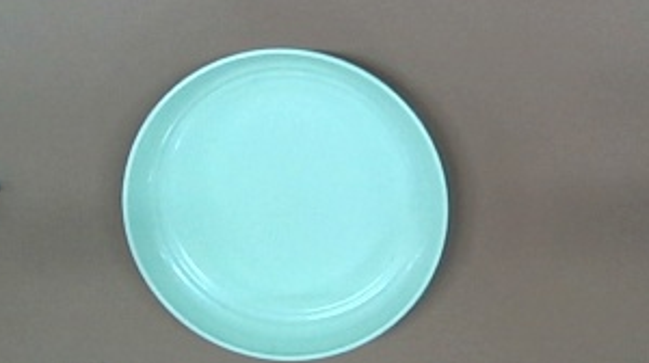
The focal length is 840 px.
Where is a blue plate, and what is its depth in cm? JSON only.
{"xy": [282, 186], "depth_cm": 52.8}
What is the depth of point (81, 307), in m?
0.551
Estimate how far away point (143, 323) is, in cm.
55.2
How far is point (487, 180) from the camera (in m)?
0.530
